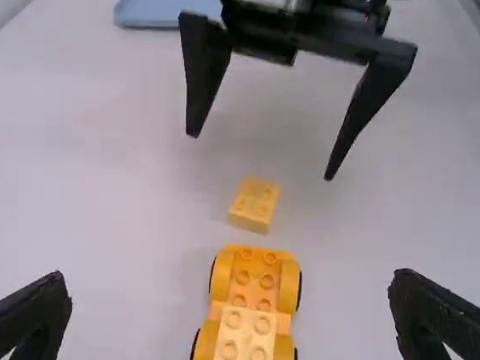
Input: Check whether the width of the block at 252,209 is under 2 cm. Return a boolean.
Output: false
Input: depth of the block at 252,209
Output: approximately 10.1 in
